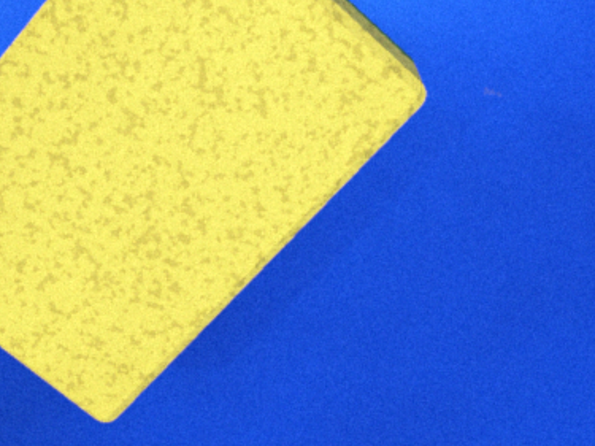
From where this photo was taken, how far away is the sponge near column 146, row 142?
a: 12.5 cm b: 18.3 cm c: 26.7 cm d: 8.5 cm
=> b
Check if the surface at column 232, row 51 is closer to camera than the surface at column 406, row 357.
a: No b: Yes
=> b
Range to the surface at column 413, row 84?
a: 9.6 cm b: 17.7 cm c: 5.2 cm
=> b
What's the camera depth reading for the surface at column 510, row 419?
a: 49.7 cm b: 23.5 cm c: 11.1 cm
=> b
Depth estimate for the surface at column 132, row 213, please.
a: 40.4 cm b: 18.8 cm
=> b
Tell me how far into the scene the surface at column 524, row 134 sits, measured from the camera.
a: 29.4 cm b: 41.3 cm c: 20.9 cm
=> c
